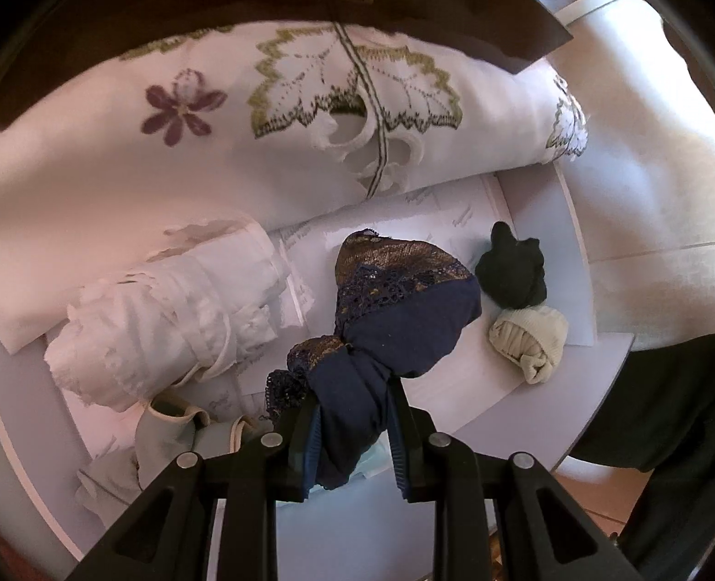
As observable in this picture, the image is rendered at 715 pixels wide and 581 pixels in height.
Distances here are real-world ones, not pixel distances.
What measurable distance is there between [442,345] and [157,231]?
0.446ft

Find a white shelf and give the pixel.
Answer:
(512, 431)

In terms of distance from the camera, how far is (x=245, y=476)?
0.185ft

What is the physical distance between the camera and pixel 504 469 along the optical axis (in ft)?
0.20

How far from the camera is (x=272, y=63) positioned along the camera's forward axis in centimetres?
10.0

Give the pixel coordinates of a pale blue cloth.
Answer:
(375, 463)

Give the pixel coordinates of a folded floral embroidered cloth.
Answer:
(278, 142)

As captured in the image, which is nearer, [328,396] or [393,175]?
[328,396]

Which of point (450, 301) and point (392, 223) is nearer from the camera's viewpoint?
point (450, 301)

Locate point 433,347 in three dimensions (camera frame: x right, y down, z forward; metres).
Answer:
(0.027, 0.020, 0.110)

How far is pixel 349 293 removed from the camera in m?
0.12

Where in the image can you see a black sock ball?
(514, 271)

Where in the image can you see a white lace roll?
[164,321]

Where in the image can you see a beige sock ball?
(530, 344)

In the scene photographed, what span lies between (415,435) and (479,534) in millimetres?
36

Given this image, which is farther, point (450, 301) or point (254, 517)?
point (450, 301)

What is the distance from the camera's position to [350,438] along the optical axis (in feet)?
0.32

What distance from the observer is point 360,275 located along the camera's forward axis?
0.12m

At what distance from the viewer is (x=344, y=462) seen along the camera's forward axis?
3.97 inches

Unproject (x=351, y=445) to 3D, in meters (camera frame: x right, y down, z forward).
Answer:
(-0.002, 0.053, 0.099)

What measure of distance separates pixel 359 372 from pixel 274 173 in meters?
0.10

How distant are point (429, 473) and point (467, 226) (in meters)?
0.24

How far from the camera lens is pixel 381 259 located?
0.13m
